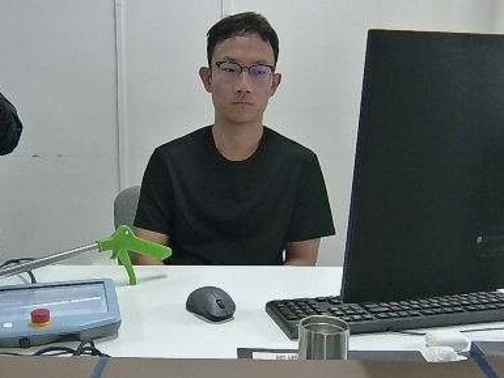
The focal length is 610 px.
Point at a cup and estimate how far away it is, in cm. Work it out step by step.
Location: (322, 334)
Edge pixels: (299, 337), (348, 337)
Span in pixels = 348 - 299 = 49 px
Physical span ≈ 5.5 cm
Distance from the camera = focal length × physical span / span in pixels = 610 × 5.5 / 49 = 68.5 cm
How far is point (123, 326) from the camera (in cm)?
101.2
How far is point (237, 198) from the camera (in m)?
1.505
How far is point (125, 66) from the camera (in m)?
2.484
